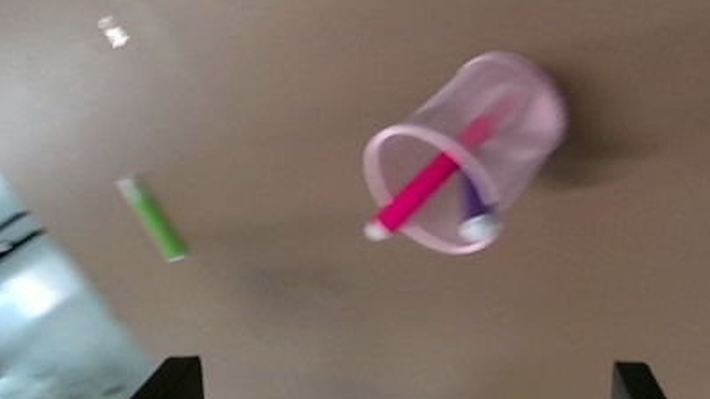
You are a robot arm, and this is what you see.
The pink pen at x=414, y=194 lies roughly 27.5cm from the fingertips.
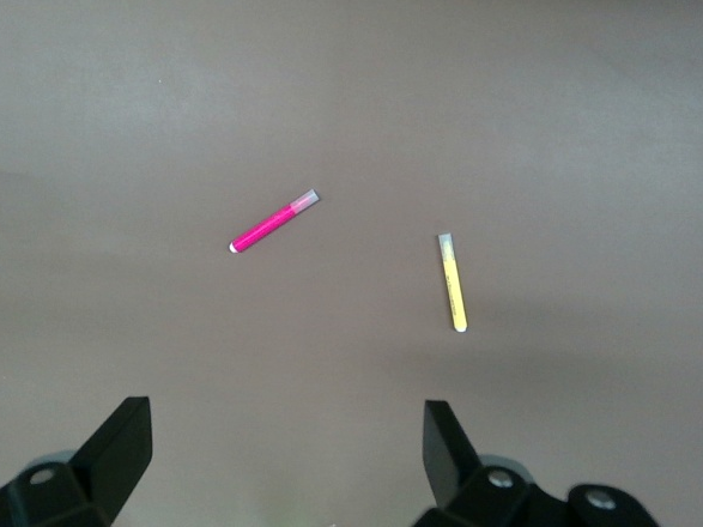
The magenta pen at x=300, y=204 lies roughly 44.6cm from the fingertips.
